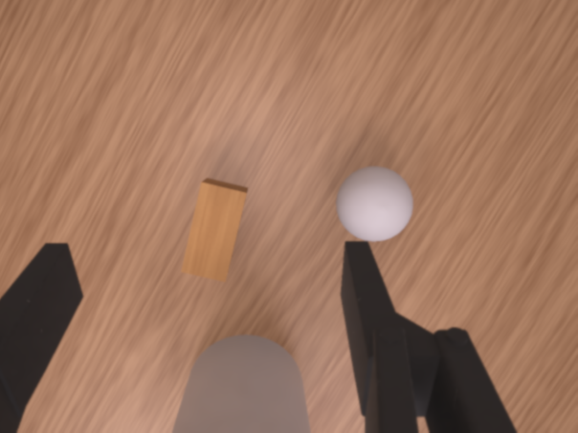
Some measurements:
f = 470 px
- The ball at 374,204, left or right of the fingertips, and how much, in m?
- right by 0.070 m
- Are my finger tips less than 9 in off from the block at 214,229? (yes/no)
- yes
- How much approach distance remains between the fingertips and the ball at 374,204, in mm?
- 81 mm
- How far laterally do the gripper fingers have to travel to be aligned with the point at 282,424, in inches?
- right by 1.0 in
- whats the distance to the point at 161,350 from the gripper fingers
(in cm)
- 15.5 cm
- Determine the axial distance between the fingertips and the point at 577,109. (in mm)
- 139 mm
